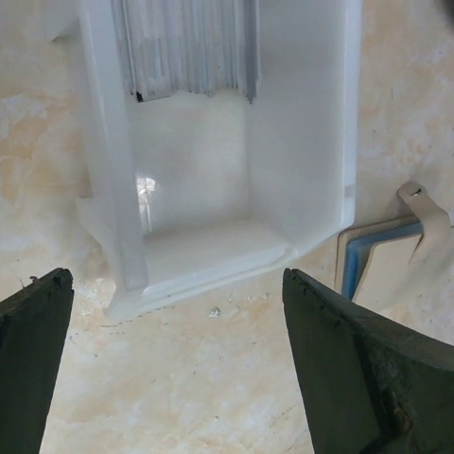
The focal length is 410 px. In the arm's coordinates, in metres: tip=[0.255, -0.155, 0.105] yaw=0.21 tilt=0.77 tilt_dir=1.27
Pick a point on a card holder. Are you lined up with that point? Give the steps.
Card holder: at (392, 251)
Where the gripper would land if it went straight down: (105, 228)
Gap right in the picture ≈ 0.201 m
Gap up in the picture ≈ -0.029 m
Picture right, in the arm's axes = (cos(yaw), sin(yaw)) = (cos(0.21), sin(0.21)) = (0.978, 0.208)
Picture up, in the arm's axes = (-sin(yaw), cos(yaw)) = (-0.208, 0.978)
Move = gap right * picture right + gap up * picture up = 0.201 * (0.978, 0.208) + (-0.029) * (-0.208, 0.978) = (0.203, 0.013) m
Target = tip + move = (0.255, -0.155) + (0.203, 0.013) = (0.458, -0.142) m
Length of the move = sqrt(0.203^2 + 0.013^2) = 0.203 m
Lined up (within 0.02 m)? 0.203 >= 0.02, so no
